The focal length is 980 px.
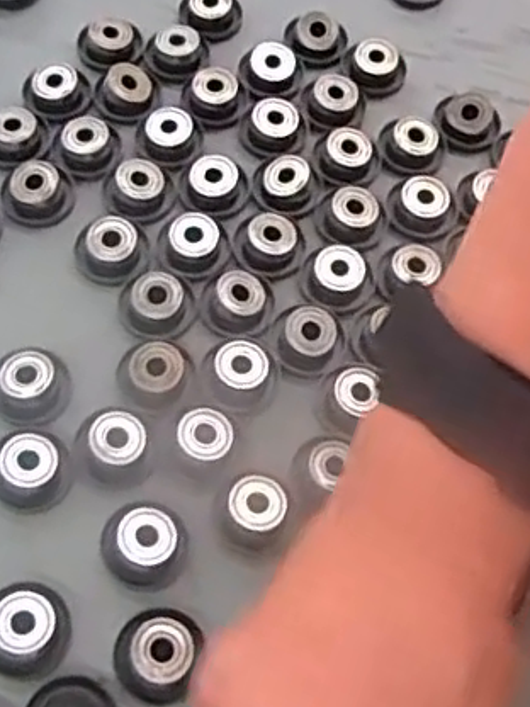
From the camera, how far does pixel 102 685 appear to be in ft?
1.130

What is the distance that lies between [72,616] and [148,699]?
1.58 inches

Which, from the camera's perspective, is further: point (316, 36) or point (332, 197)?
point (316, 36)

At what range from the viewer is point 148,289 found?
0.408 m

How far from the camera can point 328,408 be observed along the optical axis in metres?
0.399

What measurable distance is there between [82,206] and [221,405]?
0.377 feet

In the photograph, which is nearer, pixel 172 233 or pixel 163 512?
pixel 163 512

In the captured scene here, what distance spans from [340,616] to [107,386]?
0.183 m

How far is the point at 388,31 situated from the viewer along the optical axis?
1.660ft

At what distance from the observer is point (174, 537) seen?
0.363 metres

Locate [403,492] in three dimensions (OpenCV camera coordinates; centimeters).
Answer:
(3.3, 3.3, 23.9)

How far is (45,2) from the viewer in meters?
0.493

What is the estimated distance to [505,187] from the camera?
232 mm

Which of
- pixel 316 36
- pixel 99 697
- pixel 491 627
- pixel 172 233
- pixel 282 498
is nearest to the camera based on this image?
pixel 491 627

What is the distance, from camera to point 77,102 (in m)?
0.459

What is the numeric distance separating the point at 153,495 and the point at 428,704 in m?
0.169

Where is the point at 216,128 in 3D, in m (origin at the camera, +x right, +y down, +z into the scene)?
(-0.023, -0.108, 0.463)

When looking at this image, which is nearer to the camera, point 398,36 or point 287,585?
point 287,585

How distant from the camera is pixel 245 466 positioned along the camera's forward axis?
1.281 ft

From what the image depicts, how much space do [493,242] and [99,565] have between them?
20.3cm

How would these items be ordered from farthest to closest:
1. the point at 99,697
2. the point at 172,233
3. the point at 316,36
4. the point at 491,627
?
the point at 316,36
the point at 172,233
the point at 99,697
the point at 491,627

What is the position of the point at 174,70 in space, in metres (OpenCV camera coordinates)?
(-0.045, -0.139, 0.473)

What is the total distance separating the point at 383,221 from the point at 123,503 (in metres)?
0.173
